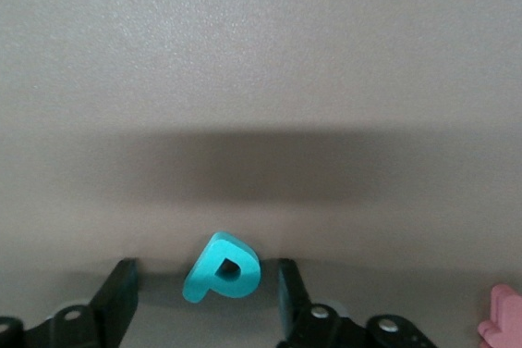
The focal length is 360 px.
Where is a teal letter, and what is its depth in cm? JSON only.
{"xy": [206, 276], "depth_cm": 14.5}
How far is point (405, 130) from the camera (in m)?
0.14
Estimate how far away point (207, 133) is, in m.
0.14
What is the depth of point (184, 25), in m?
0.14
